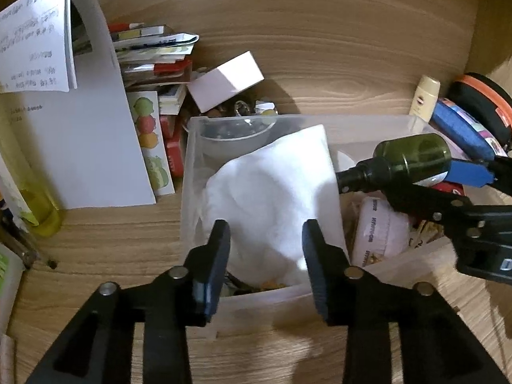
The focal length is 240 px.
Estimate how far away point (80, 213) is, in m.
0.202
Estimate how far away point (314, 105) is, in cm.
34.2
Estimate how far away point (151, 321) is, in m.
0.053
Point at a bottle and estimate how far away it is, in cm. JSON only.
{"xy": [426, 94], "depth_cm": 31.7}
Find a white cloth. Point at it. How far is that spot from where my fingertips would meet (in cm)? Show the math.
Where the fingertips would meet: pixel (266, 229), depth ≈ 13.1 cm
White cloth: pixel (266, 192), depth ≈ 14.1 cm
Forward = object depth − fingertip depth = 14.1 − 13.1 = 1.0 cm
Right of the fingertips ≈ 0.0 cm
Down from the fingertips ≈ -1.9 cm
Total distance = √(forward² + right² + down²) = √(1.0² + 0.0² + (-1.9)²) = 2.1 cm
